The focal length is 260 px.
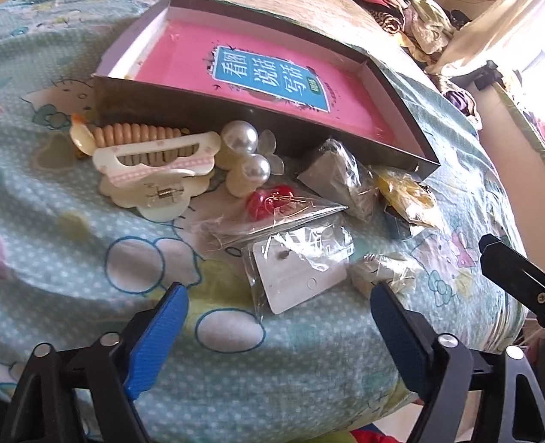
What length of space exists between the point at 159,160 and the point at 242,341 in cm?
10.5

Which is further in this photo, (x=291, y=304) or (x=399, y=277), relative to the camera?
(x=399, y=277)

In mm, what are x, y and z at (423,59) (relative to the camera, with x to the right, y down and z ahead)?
(1013, -1090, 1323)

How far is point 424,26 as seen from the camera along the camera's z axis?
1.14 metres

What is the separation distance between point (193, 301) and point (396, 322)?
0.305 feet

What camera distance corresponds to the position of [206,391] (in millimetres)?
113

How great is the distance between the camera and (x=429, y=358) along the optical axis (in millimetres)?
62

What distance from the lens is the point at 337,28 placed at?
52.9cm

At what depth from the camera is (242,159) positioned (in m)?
0.15

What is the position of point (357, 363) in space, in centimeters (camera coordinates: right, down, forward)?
(5.4, 9.2, 14.6)

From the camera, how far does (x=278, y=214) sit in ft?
0.48

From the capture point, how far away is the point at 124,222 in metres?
0.12

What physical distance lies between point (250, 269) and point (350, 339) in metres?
0.08

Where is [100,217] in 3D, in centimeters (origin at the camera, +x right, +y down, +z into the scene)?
(-8.8, -0.2, 11.5)

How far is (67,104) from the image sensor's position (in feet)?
0.45

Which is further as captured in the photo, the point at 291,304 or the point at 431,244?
the point at 431,244

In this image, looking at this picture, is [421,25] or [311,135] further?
[421,25]

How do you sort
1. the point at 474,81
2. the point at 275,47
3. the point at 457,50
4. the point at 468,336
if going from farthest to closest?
the point at 474,81, the point at 457,50, the point at 275,47, the point at 468,336

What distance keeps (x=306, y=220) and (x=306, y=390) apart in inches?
3.99

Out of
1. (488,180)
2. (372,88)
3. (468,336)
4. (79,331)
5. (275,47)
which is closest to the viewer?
(79,331)

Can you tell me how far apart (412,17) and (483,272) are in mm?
1897

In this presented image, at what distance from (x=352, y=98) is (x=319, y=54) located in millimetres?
97

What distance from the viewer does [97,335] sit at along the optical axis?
9.9cm
